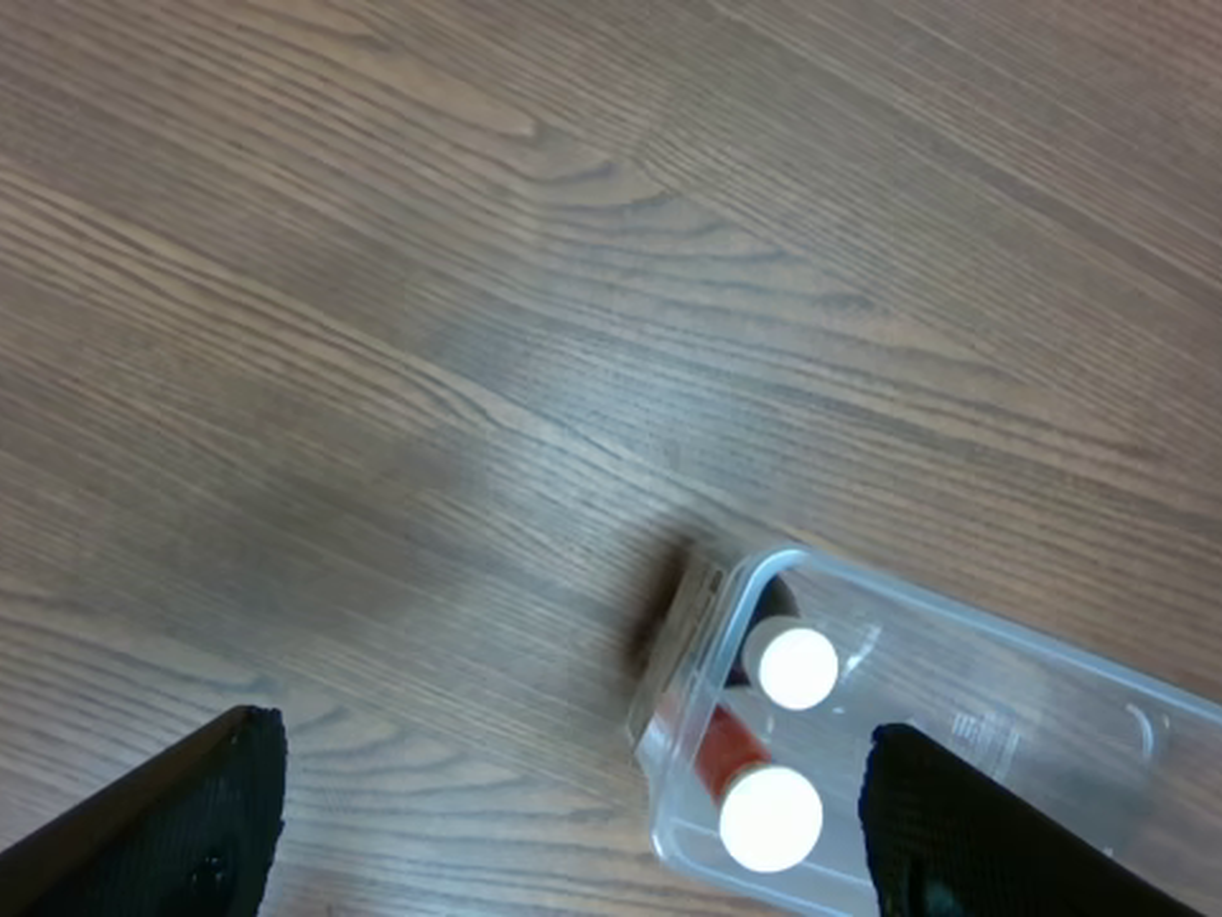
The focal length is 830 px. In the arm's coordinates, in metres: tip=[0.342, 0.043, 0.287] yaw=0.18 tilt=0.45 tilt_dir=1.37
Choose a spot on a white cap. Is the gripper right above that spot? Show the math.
White cap: pixel (775, 803)
Spot straight below the gripper: (456, 507)
Error right in the image ≈ 0.097 m
Error up in the image ≈ -0.085 m
Image right, in the arm's axes = (cos(yaw), sin(yaw)) = (cos(0.18), sin(0.18)) = (0.984, 0.179)
Image up, in the arm's axes = (-sin(yaw), cos(yaw)) = (-0.179, 0.984)
Move = error right · image right + error up · image up = 0.097 · (0.984, 0.179) + (-0.085) · (-0.179, 0.984) = (0.111, -0.066) m
New position = tip + move = (0.342, 0.043) + (0.111, -0.066) = (0.453, -0.023) m
Distance to move = √(0.111² + (-0.066)²) = 0.129 m
Lined up (within 0.02 m)? 0.129 ≥ 0.02, so no
